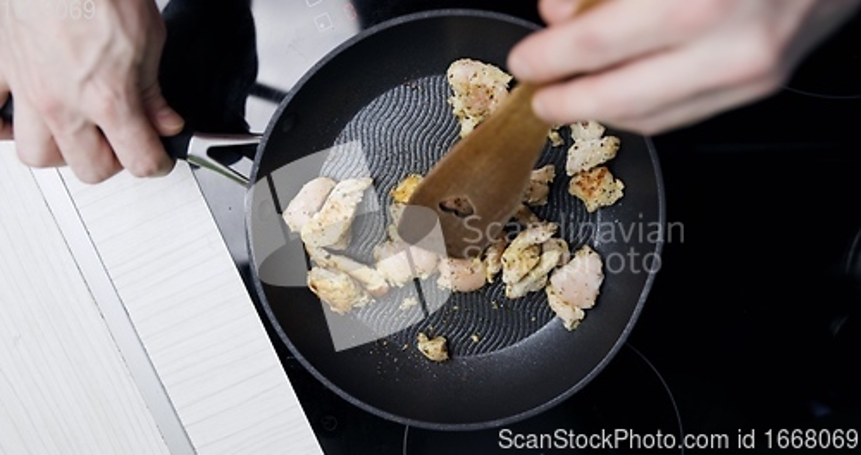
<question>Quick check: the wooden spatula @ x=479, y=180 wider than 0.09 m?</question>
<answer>no</answer>
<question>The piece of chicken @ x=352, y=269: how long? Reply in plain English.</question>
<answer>Estimated 0.061 m.</answer>
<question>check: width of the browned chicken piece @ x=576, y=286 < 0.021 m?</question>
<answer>no</answer>
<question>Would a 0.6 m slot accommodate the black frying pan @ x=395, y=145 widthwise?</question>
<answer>yes</answer>
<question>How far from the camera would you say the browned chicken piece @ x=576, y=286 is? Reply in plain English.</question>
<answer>The browned chicken piece @ x=576, y=286 sits about 0.878 m away.</answer>
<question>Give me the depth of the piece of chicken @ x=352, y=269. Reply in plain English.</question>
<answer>Somewhere near 0.889 m.</answer>
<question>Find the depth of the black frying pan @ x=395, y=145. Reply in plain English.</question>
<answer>Depth: 0.897 m.</answer>
